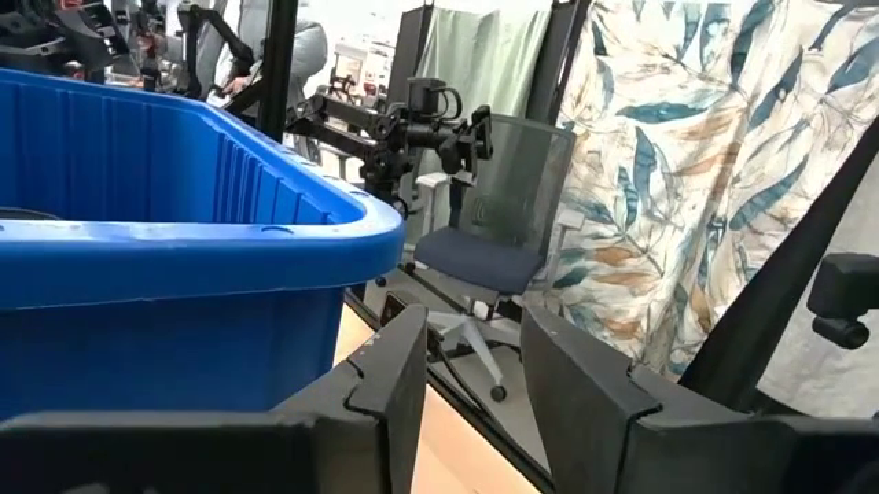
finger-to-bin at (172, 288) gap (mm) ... 95
